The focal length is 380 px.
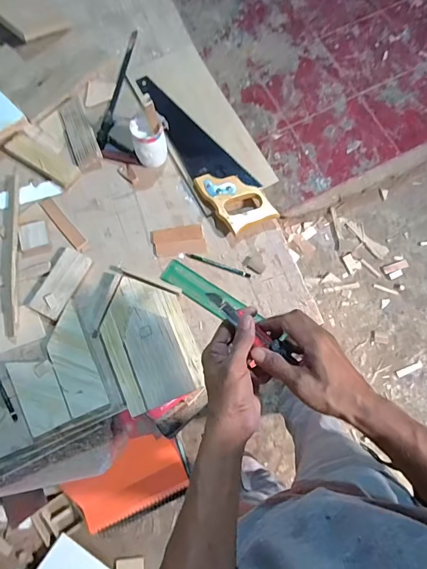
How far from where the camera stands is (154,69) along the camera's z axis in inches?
32.26

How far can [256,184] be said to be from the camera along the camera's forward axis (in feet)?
2.464

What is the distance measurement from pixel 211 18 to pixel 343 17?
56.1 centimetres

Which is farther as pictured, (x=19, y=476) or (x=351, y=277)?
(x=351, y=277)

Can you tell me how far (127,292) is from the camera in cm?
68.5

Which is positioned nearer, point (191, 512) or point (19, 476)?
point (191, 512)

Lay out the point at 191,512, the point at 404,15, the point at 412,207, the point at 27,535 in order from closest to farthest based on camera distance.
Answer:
the point at 191,512 < the point at 27,535 < the point at 412,207 < the point at 404,15

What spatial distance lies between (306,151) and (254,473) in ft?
3.821

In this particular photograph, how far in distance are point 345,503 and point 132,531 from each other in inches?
46.22

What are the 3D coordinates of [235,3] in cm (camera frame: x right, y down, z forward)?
(9.5, -121.9, 165.9)

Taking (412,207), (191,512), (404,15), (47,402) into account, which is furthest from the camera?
(404,15)

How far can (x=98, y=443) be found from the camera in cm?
72.7

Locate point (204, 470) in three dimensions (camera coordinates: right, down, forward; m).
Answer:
(-0.009, 0.186, 0.381)

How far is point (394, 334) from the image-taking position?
138.1 cm

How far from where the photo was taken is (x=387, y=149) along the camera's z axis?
1.452 m

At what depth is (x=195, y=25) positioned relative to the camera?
64.37 inches

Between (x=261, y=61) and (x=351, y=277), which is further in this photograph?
(x=261, y=61)

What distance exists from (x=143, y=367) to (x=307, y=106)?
4.292ft

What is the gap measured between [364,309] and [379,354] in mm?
168

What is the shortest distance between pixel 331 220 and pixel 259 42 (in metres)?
0.823

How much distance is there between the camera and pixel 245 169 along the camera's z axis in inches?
29.48

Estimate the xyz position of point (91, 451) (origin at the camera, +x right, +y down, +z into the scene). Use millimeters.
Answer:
(-231, 318, 726)

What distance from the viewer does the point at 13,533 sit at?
1260mm
